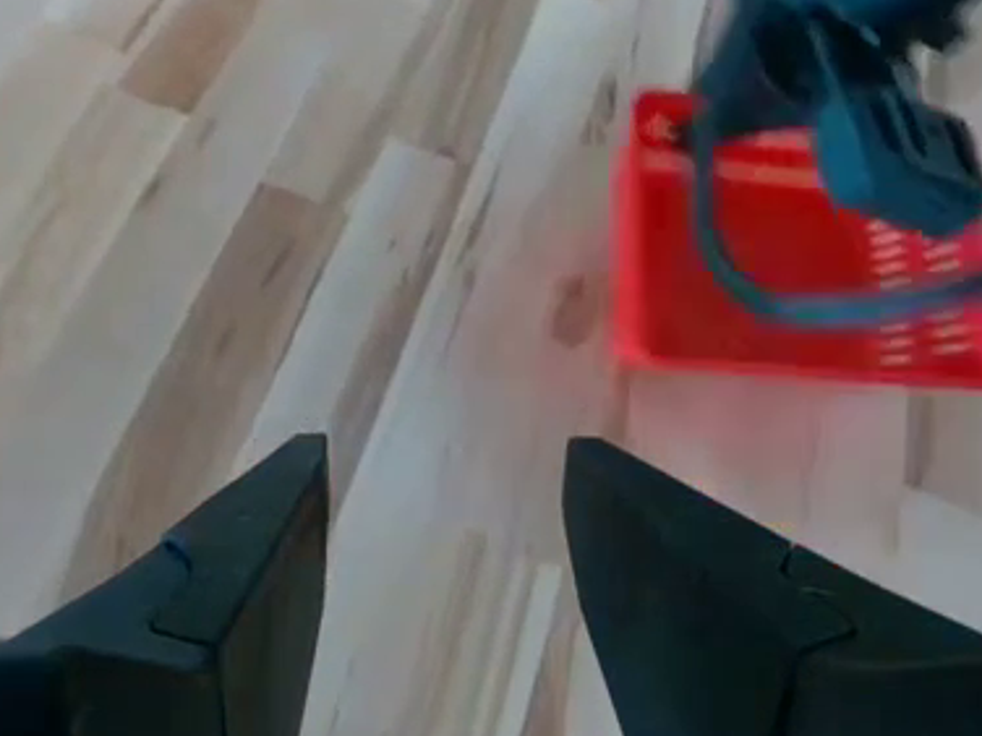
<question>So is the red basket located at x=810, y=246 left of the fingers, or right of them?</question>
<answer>right</answer>
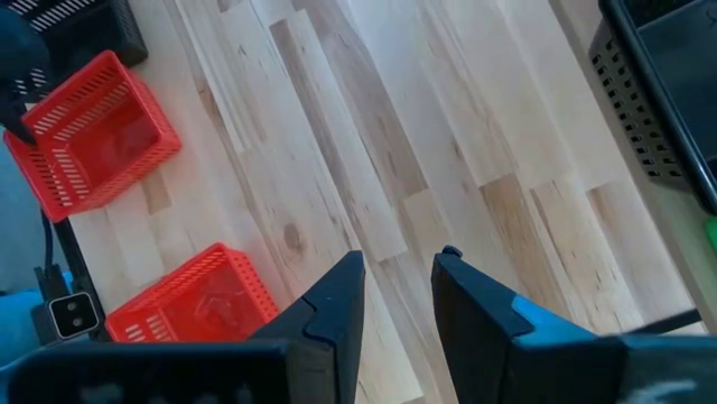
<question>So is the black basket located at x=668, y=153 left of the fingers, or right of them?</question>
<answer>right</answer>
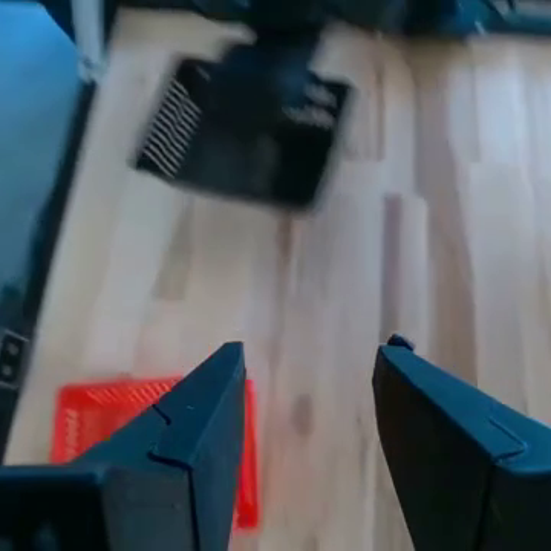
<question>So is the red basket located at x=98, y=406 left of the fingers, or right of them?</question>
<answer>left</answer>
